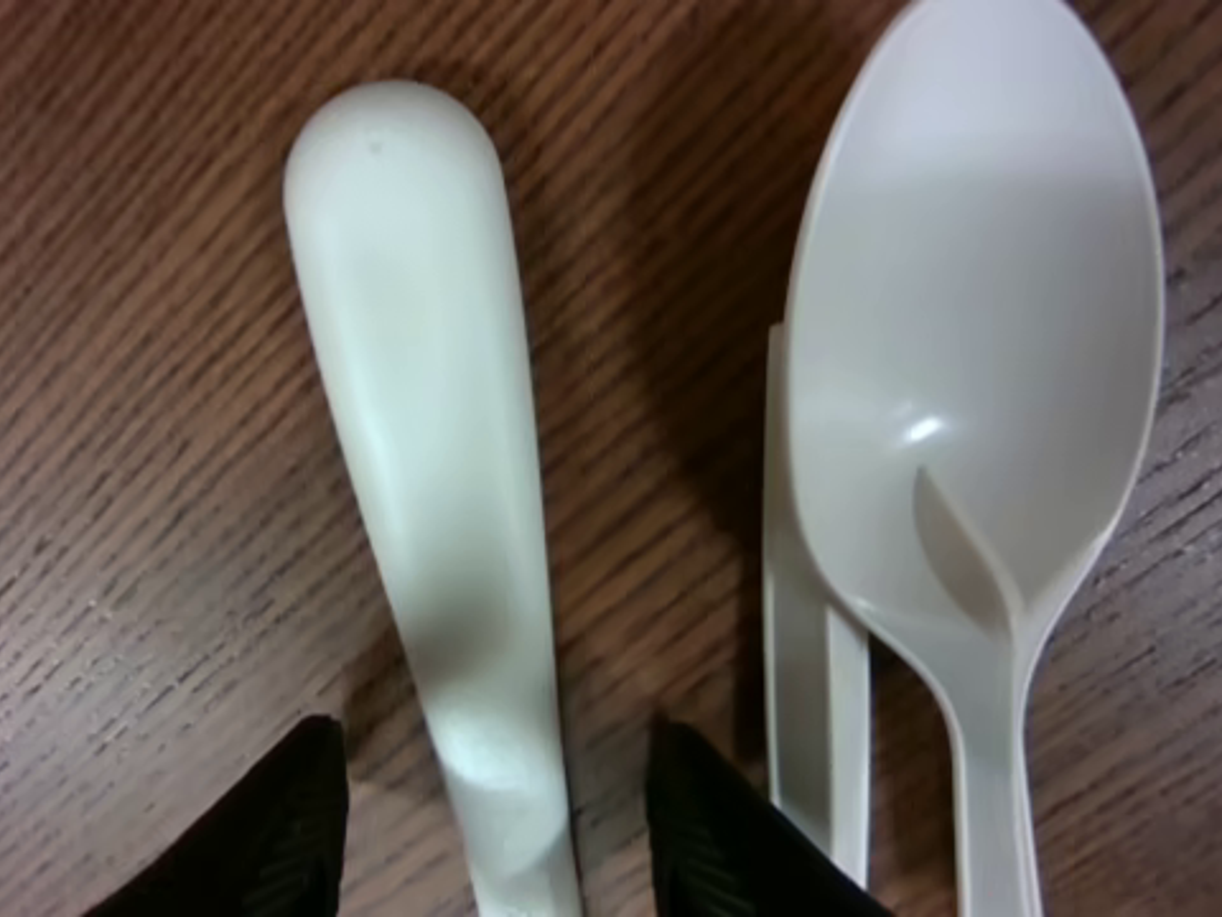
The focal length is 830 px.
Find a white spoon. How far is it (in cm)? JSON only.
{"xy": [976, 278], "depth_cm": 7.6}
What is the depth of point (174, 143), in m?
0.09
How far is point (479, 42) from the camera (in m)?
0.08
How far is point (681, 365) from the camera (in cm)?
8.9
